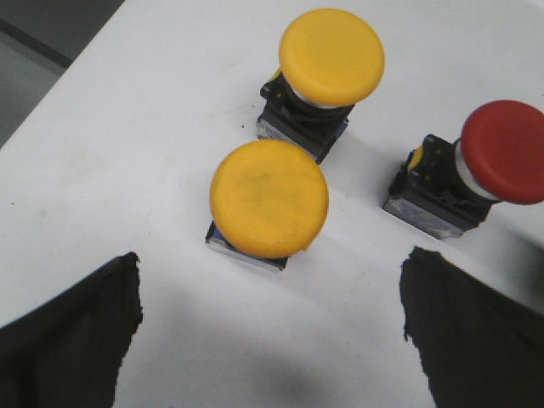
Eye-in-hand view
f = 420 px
Please determine whether the spot at (65, 342) is closer to the camera than the spot at (278, 325).
yes
Please determine whether the spot at (156, 148) is closer to the camera than the spot at (160, 377).
no
From the spot at (325, 174), how far is the spot at (278, 325)? Use inches. Tell me briefly.
Roughly 3.1 inches.
Is the separation between the spot at (304, 350) and the camera under 4 inches?
no
Give me the range from the camera to the spot at (325, 174). Use inches. Tell me briefly.
8.5 inches, roughly.
How far away does the spot at (14, 275) sit from the point where this was shot? Use inches. Tell me briefly.
Around 7.3 inches.
